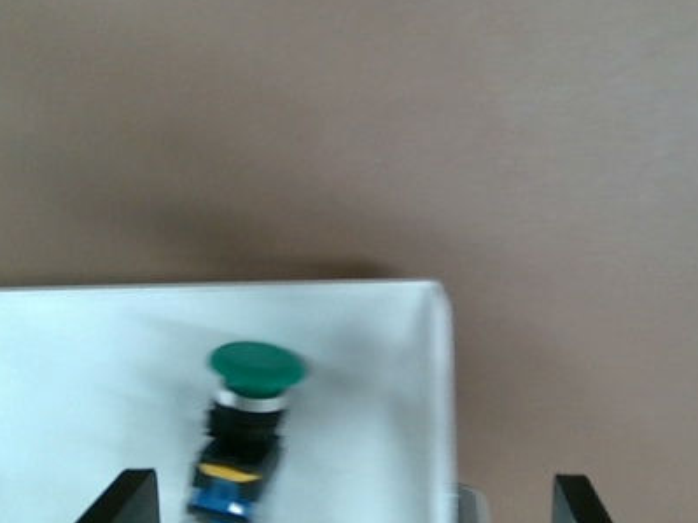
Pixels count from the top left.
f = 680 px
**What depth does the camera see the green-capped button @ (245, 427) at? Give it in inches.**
around 11.2in

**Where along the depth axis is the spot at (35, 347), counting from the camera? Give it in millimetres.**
around 324mm

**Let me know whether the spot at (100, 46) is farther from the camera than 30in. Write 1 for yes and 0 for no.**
0

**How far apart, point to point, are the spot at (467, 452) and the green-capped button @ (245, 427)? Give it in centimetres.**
around 14.4cm

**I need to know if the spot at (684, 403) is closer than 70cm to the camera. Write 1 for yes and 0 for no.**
1

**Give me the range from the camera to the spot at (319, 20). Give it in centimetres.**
around 34.7cm

